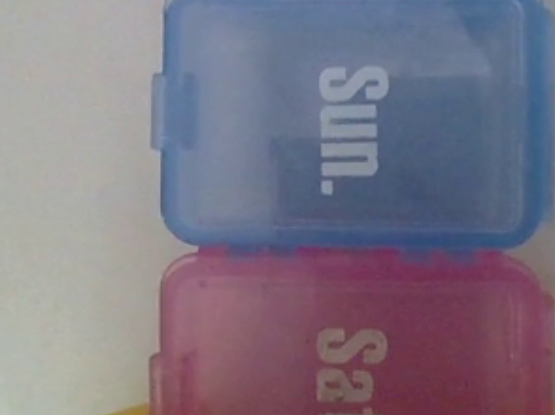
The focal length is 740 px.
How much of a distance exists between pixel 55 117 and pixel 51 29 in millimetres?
12

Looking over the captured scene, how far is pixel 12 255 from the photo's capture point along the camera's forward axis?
0.335ft

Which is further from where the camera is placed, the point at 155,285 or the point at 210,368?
the point at 155,285

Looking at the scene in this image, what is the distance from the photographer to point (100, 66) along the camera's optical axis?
3.92 inches

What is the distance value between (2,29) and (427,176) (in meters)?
0.063

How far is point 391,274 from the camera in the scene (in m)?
0.072

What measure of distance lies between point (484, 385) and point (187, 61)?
0.141 ft

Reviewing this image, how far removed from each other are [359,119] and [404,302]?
0.018m

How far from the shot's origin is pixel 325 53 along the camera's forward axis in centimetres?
7.2

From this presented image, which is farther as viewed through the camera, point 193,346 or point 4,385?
point 4,385

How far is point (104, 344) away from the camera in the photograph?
0.100 m

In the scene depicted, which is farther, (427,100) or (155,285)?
(155,285)

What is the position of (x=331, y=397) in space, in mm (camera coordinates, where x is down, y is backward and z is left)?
(18, -73, -5)

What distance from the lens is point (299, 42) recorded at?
72 millimetres

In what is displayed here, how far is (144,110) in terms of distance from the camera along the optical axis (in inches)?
3.89

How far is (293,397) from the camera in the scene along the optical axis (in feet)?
0.241

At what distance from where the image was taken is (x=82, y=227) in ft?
0.330

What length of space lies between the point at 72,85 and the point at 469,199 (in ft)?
0.185

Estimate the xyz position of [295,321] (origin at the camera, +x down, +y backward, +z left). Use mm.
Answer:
(11, -73, -2)

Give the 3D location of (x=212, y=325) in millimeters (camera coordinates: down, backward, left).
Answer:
(12, -75, 6)
